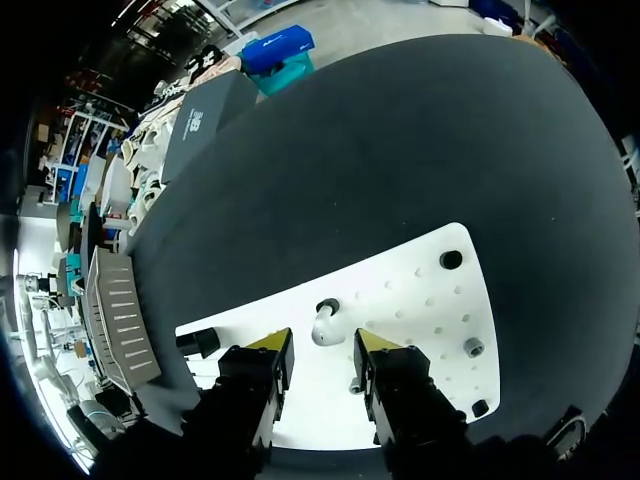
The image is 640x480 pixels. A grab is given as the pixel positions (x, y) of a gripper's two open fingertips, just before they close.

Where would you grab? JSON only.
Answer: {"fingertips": [[305, 324], [358, 313]]}

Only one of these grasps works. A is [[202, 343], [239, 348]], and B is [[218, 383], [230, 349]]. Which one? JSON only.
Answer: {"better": "A", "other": "slips"}

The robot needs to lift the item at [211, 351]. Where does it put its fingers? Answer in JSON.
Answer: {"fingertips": [[199, 306], [238, 369]]}

